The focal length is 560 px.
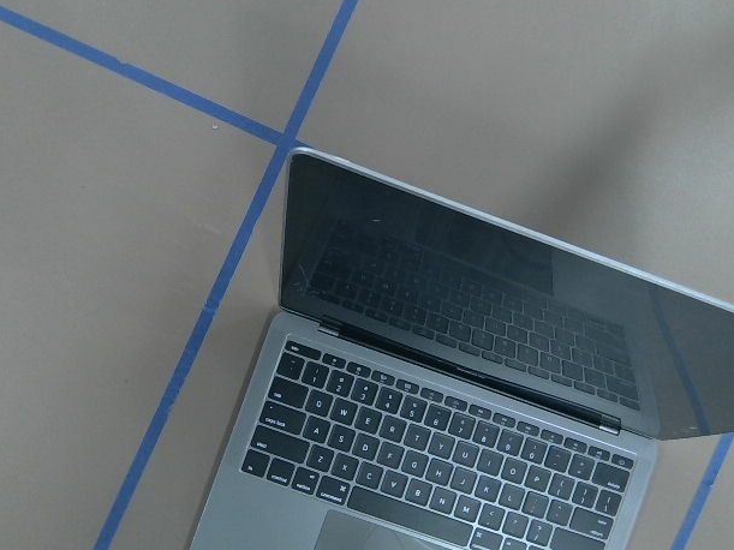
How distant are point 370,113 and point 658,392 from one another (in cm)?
27.1

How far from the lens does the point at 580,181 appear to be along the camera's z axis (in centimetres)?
42.4

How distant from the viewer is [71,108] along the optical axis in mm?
408

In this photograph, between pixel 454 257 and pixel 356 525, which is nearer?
pixel 454 257

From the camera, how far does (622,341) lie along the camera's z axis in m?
0.287

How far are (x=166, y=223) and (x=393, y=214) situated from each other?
0.236 m

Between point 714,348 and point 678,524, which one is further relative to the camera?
point 678,524

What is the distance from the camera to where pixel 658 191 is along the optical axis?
42.6 centimetres

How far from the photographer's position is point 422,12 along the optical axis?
0.419m

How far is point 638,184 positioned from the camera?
0.426m

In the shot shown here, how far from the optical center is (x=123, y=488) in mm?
410

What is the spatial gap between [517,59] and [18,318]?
417 millimetres

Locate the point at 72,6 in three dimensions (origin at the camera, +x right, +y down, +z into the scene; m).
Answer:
(-0.217, -0.198, 0.408)

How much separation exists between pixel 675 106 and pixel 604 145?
64 mm

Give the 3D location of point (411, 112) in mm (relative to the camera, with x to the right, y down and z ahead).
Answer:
(33, -122, 419)

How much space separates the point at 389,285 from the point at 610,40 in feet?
0.911

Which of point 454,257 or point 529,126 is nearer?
point 454,257

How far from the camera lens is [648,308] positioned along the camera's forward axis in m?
0.246

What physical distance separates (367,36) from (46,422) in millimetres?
371

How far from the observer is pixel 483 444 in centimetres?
41.4

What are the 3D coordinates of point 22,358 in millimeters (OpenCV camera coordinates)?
(-252, 61, 407)
